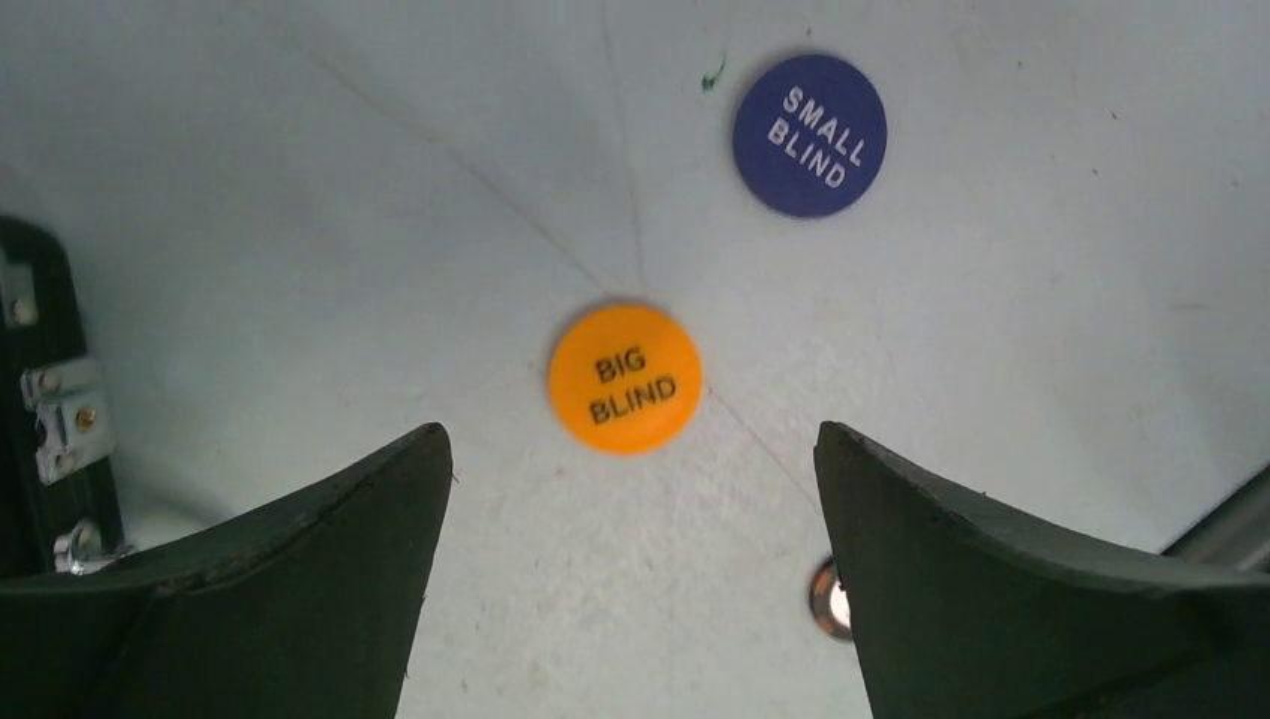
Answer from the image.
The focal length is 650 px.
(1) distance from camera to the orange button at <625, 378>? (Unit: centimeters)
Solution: 20.5 centimeters
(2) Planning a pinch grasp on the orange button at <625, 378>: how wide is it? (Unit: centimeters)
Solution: 4.9 centimeters
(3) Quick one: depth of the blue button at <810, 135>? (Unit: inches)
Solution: 7.7 inches
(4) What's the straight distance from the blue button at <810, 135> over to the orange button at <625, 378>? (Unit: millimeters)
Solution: 94 millimeters
